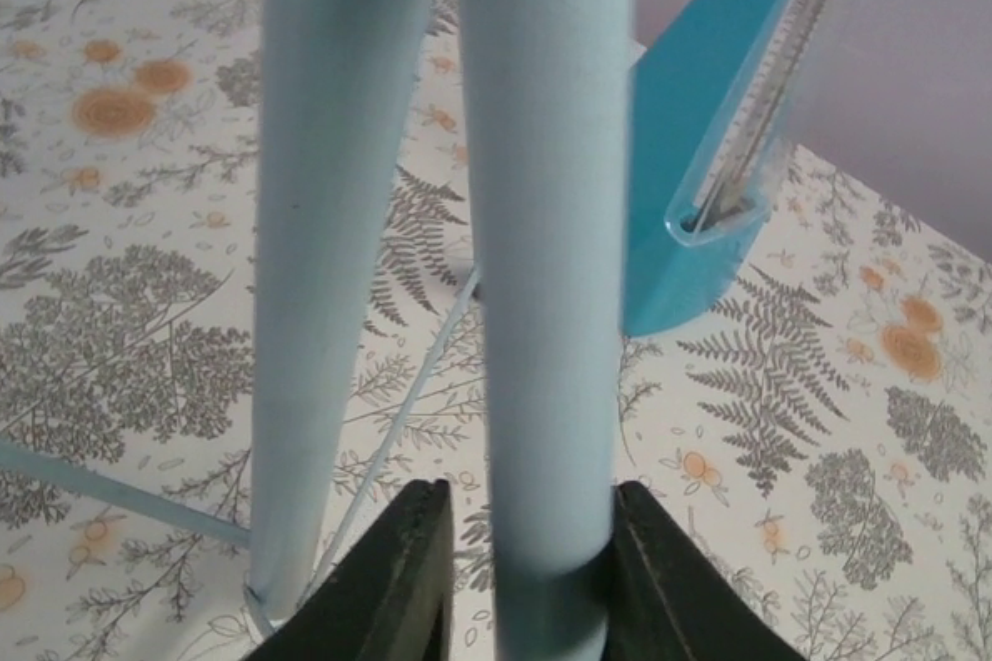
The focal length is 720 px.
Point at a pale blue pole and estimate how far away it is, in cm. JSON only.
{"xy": [547, 4], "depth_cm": 5.9}
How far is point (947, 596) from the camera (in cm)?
33.7
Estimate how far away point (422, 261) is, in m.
0.381
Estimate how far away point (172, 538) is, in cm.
26.1
